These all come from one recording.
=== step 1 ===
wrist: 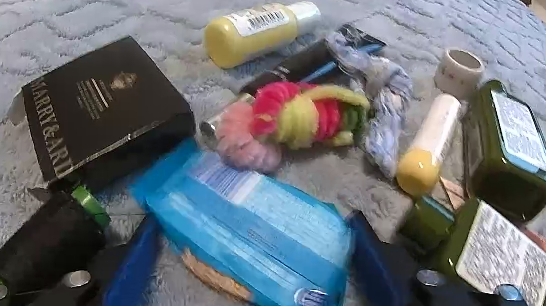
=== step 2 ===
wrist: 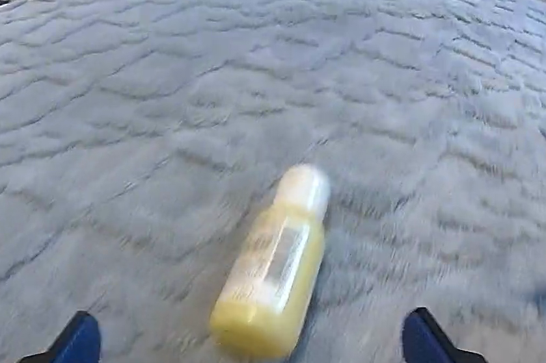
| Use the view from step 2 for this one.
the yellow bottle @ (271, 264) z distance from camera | 135mm. |
